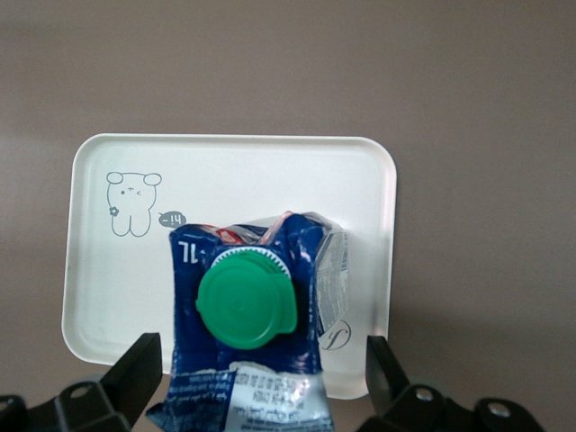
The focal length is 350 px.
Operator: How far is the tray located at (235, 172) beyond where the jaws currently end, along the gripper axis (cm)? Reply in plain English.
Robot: Measured along the approach axis, the fingertips are short of the tray located at (235, 172) by 17.2 centimetres.
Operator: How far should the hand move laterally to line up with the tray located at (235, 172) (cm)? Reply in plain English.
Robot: Measured left/right from the fingertips, the tray located at (235, 172) sits 3.9 centimetres left.
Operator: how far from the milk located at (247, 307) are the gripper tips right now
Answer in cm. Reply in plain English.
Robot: Straight-line range from the fingertips to the milk located at (247, 307): 6.0 centimetres.
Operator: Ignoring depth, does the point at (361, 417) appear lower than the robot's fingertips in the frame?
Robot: Yes.
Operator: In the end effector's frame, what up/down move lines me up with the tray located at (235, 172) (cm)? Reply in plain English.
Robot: The up/down offset of the tray located at (235, 172) from the tool axis, in gripper coordinates, is 8.2 centimetres up.
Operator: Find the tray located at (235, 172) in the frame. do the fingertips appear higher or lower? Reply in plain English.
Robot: The fingertips are lower in the frame.
